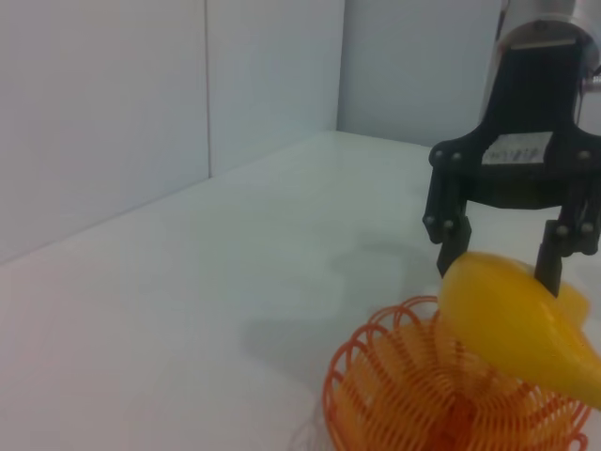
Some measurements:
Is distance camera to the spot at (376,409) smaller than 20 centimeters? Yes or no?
no
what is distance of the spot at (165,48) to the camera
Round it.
59 centimeters
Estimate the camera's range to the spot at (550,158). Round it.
31 centimeters
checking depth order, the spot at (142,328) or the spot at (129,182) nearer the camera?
the spot at (142,328)
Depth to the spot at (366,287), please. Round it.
48 centimeters
